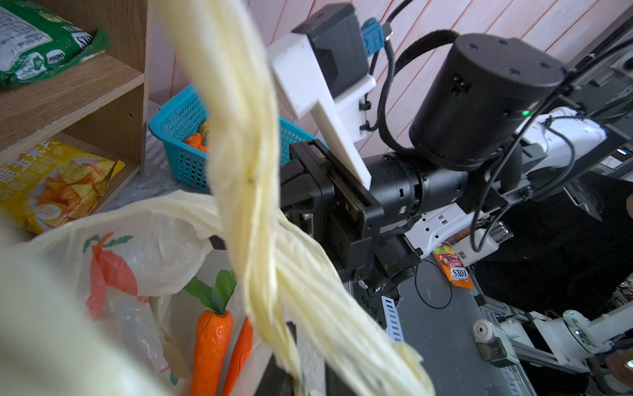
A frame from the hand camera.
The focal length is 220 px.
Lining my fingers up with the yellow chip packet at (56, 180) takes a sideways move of 0.32 m left.
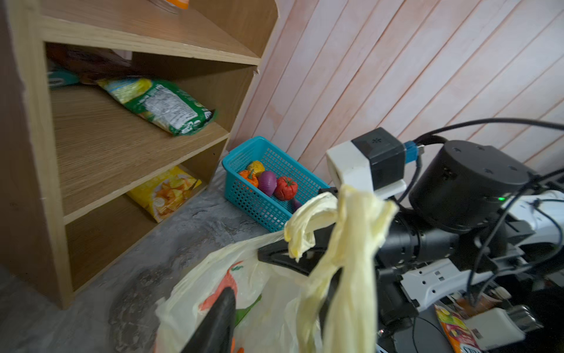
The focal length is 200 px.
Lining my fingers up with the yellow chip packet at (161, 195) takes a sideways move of 0.22 m left.
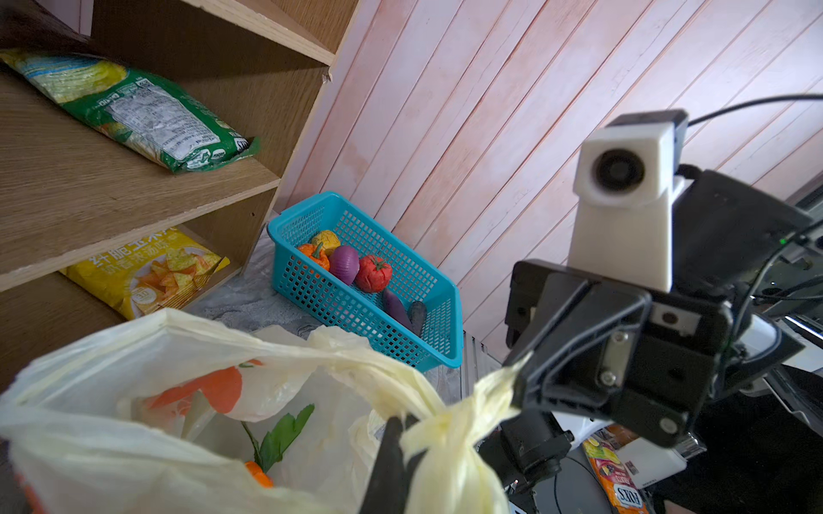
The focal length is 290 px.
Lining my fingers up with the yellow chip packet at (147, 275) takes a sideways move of 0.28 m left.
